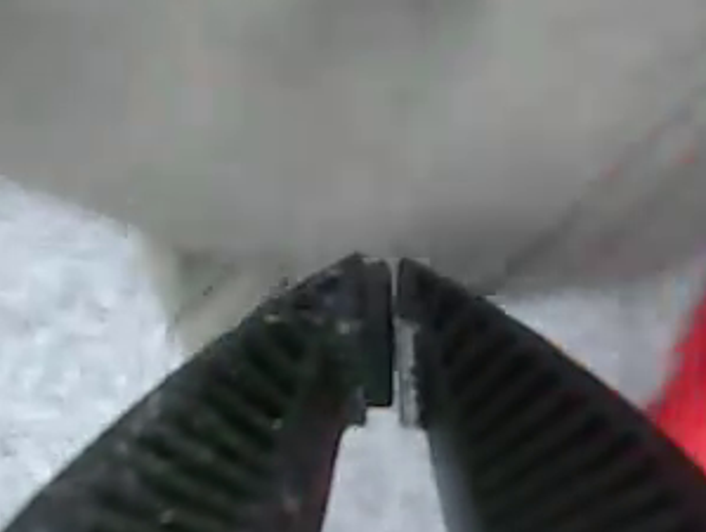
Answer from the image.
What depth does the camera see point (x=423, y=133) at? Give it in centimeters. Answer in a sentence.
Point (x=423, y=133) appears at a camera distance of 14.6 centimeters.
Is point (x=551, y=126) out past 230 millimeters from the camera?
nope
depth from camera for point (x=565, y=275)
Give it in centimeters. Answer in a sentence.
The estimated depth of point (x=565, y=275) from the camera is 15.3 centimeters.
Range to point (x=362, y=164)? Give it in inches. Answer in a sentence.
Measured from the camera, point (x=362, y=164) is 5.9 inches away.
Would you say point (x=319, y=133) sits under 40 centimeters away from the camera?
yep
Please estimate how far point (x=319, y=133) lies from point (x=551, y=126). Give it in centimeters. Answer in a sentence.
A string stretched from point (x=319, y=133) to point (x=551, y=126) would measure 3.2 centimeters.
